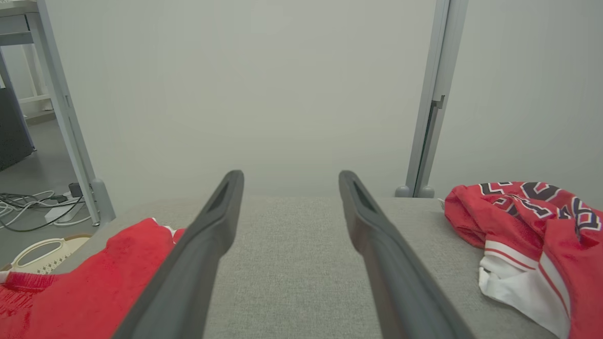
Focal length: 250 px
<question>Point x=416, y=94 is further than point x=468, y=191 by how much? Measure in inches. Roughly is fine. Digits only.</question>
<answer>11</answer>
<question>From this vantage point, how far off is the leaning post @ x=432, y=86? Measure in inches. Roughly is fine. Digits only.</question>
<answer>24</answer>
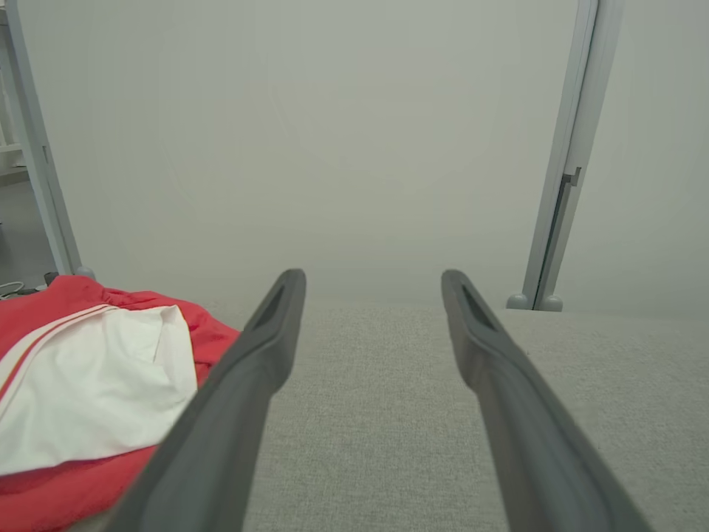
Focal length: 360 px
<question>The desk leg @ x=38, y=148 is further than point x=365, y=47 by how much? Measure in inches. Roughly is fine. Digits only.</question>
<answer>7</answer>
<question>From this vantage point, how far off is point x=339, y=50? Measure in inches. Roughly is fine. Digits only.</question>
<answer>23</answer>
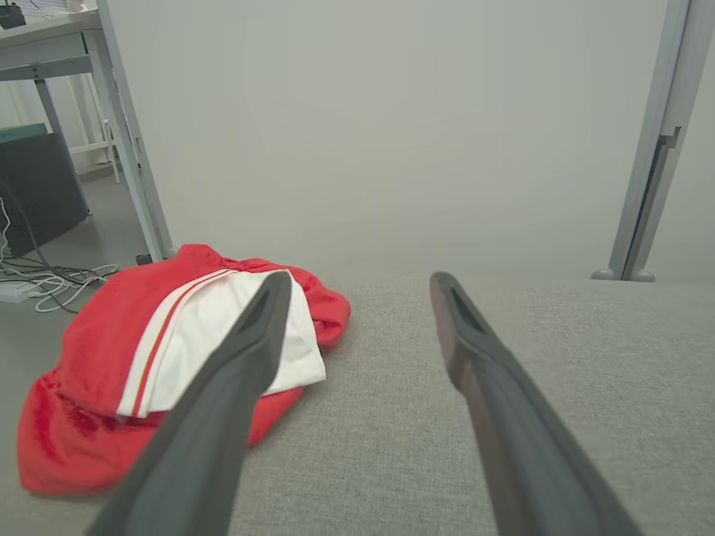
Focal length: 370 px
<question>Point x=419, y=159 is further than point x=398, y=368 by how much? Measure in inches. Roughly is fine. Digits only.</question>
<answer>14</answer>
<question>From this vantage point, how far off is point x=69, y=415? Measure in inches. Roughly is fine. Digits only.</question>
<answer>9</answer>
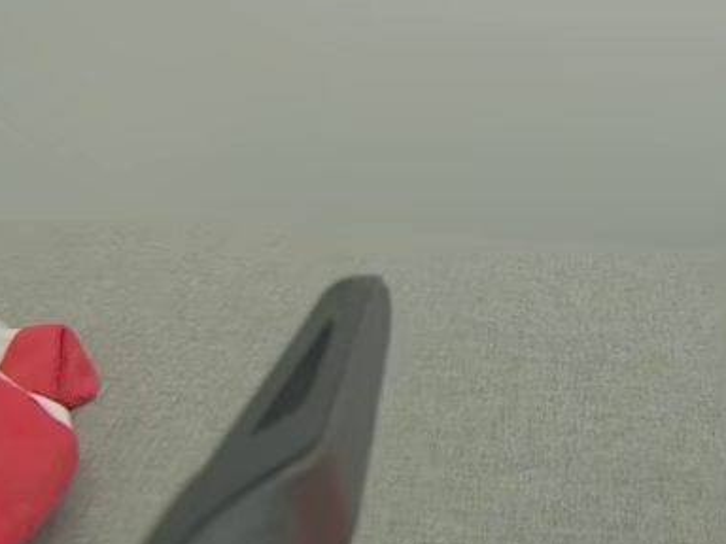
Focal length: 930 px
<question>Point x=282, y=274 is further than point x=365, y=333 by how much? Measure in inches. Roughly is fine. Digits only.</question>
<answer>12</answer>
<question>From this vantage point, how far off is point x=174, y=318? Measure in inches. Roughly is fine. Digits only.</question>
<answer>14</answer>
